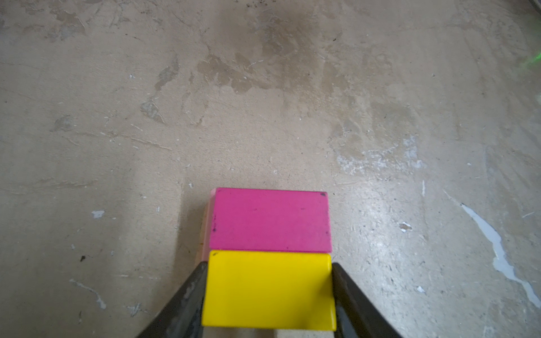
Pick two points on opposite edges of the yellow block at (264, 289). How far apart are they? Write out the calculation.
True span ≈ 5.7 cm
Edge pixels: (206, 288), (332, 292)
Apparent span = sqrt((332 - 206)^2 + (292 - 288)^2) = 126 px
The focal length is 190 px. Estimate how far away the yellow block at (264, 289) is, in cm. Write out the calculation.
Depth = focal length * true span / apparent span = 190 * 5.7 / 126 = 8.6 cm
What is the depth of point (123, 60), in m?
0.186
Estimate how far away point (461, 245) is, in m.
0.139
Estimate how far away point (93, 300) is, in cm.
11.9
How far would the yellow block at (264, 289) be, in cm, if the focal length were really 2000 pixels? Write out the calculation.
Depth = focal length * true span / apparent span = 2000 * 5.7 / 126 = 90.5 cm
